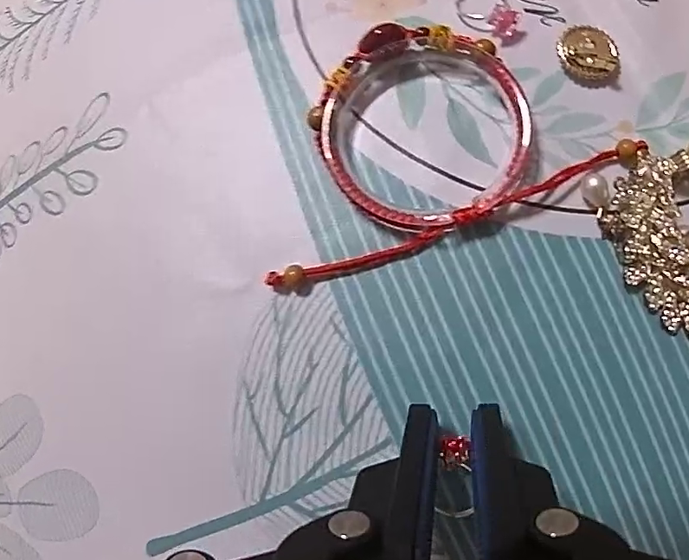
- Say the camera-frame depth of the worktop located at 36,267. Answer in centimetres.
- That's 16.1 centimetres.
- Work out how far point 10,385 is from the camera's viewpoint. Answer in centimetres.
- Somewhere near 15.6 centimetres.
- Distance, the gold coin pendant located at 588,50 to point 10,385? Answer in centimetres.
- Around 21.5 centimetres.
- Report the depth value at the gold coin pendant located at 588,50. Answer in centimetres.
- The depth is 13.6 centimetres.
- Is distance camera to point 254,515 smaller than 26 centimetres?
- yes
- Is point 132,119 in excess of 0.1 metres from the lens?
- yes
